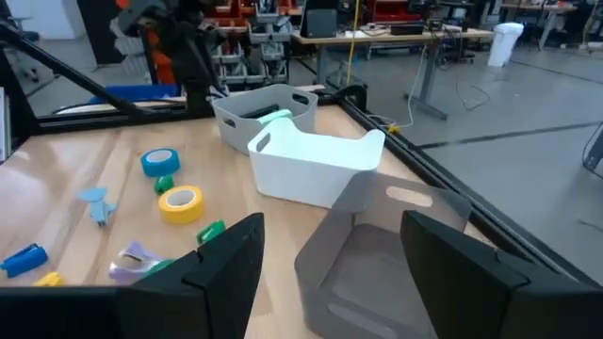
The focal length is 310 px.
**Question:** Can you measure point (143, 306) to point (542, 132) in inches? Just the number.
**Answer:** 136.6

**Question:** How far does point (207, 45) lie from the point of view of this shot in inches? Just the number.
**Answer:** 17.9

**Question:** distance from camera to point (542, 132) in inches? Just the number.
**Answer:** 107.2

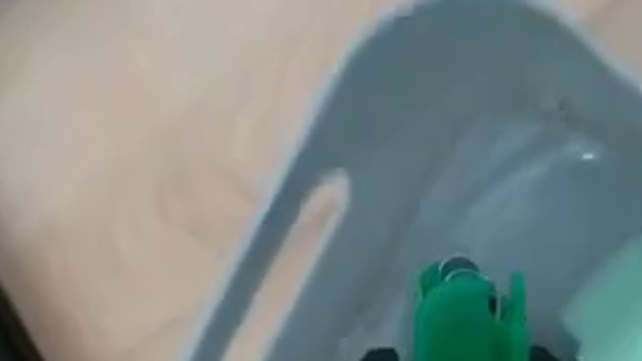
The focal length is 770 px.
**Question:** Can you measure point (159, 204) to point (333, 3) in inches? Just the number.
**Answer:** 3.0

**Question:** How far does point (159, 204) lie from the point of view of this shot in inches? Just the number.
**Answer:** 8.8

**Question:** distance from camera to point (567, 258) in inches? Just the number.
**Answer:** 7.0

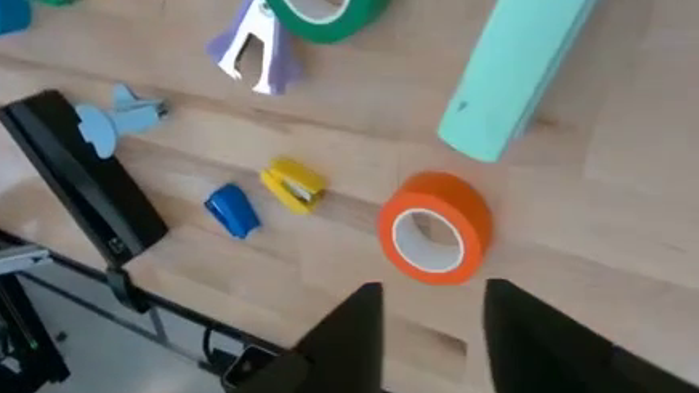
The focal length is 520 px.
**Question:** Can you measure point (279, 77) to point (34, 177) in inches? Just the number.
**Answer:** 15.5

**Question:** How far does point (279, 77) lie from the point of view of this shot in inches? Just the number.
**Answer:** 11.3

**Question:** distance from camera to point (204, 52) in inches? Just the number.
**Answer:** 13.1

